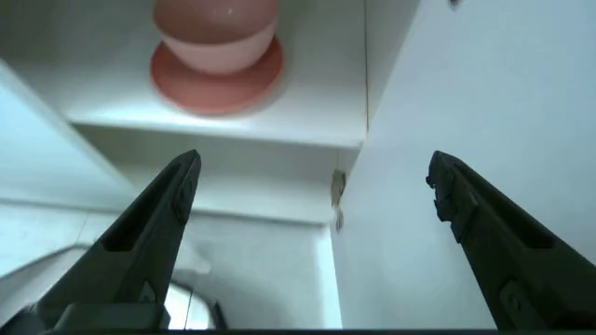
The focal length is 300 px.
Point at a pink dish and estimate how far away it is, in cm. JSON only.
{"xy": [206, 93], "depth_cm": 34.9}
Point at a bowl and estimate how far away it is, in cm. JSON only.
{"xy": [218, 32], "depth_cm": 38.7}
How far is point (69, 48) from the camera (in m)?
0.391
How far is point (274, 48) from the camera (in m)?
0.375
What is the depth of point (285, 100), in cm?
35.3
